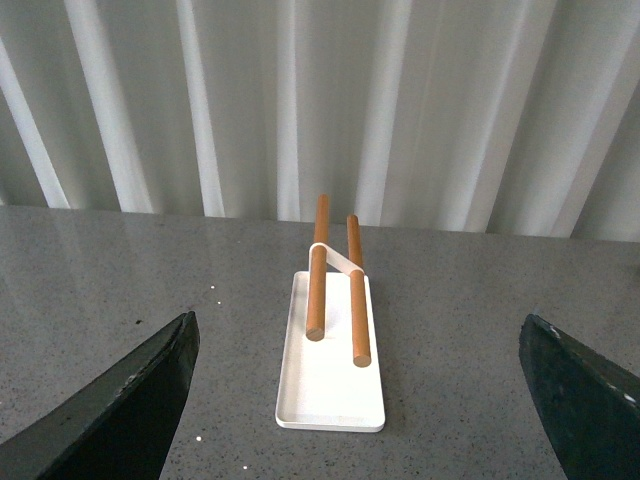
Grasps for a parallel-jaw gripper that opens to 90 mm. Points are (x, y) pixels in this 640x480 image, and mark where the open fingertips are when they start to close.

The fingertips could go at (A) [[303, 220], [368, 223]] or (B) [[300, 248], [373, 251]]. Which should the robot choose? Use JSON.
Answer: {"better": "B", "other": "off_balance"}

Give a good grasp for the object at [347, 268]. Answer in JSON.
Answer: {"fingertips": [[299, 268], [373, 272]]}

